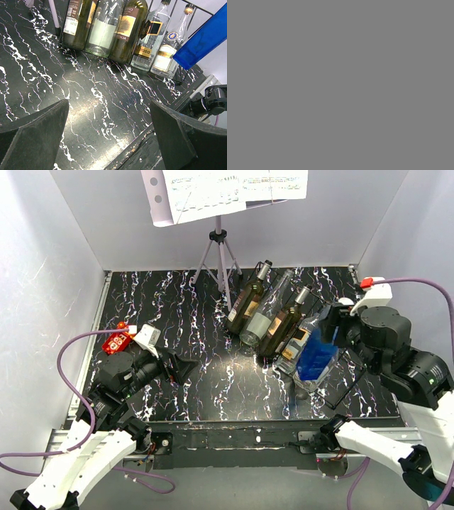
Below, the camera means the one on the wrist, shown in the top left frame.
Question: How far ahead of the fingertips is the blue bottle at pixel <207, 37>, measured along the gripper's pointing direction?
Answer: 22.6 cm

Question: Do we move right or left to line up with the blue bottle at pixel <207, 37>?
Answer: right

